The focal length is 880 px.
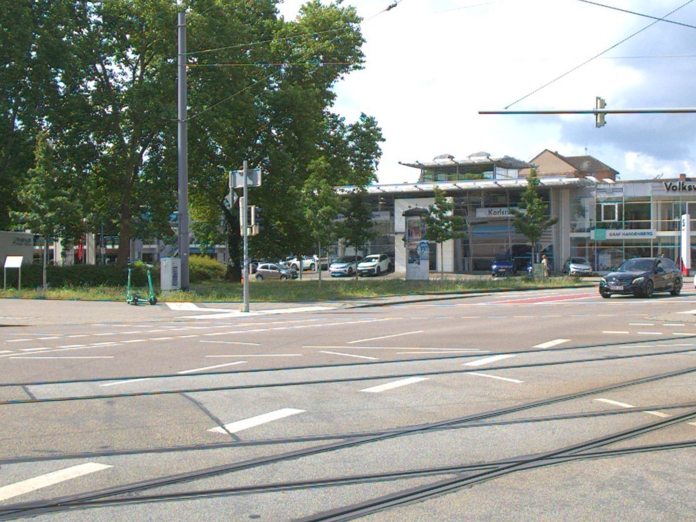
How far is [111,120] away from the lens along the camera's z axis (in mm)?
43170

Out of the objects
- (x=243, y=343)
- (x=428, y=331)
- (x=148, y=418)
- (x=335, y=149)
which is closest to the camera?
(x=148, y=418)

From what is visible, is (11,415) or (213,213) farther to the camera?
(213,213)

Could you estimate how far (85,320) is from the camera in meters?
24.0

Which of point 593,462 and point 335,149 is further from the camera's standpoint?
point 335,149

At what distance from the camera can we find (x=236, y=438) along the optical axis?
7.68 meters

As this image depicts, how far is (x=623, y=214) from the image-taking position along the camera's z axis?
72945 mm

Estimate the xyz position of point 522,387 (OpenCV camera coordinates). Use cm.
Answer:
(205, 141, 1040)

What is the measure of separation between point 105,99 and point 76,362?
111ft

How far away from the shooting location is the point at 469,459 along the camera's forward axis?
6737 millimetres

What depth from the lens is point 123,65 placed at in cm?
4550

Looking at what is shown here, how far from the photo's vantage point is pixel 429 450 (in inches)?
271

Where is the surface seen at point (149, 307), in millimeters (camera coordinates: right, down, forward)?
(-6502, 1457, 28686)

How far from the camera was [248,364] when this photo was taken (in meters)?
12.8

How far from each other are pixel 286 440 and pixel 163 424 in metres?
1.36

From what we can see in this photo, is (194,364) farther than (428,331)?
No

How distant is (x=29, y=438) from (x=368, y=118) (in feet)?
164

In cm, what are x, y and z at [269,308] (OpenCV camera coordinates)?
(-260, 151, 2931)

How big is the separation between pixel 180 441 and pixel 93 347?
8626 millimetres

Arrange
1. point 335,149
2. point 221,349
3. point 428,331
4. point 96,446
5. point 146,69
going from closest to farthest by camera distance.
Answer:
point 96,446 < point 221,349 < point 428,331 < point 146,69 < point 335,149

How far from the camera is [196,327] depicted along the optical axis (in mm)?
21062

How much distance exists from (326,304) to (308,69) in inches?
968

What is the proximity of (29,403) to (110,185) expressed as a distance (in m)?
43.3
